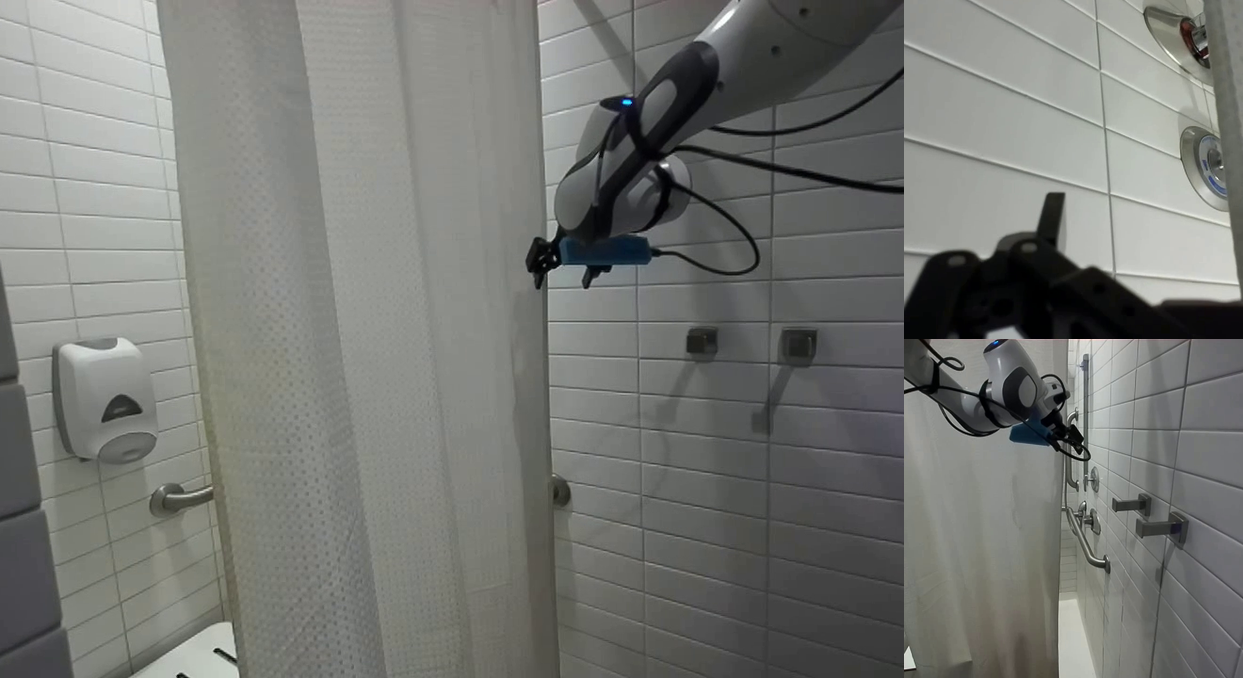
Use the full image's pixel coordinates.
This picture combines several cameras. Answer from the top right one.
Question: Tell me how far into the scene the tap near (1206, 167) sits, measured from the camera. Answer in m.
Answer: About 0.497 m.

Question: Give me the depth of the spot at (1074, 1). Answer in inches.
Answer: I'd say 18.2 in.

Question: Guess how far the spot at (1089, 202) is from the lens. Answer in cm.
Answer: Looks like 36.2 cm.

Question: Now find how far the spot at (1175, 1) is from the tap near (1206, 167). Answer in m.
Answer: About 0.311 m.

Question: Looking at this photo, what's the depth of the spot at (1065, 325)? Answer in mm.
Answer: I'd say 94 mm.

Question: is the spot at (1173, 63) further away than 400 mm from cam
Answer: yes

